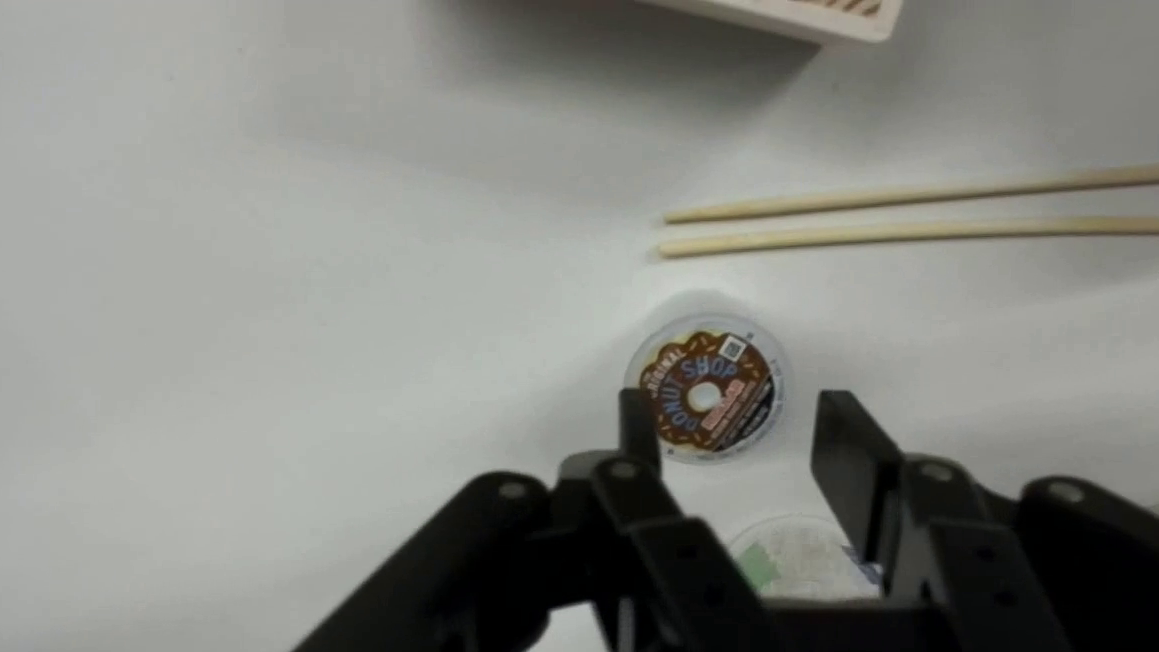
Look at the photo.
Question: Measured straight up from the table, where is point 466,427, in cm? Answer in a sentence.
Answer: Relative to the table, the height of point 466,427 is 0.0cm.

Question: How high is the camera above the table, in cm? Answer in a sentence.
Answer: The camera is 24.2cm above the table.

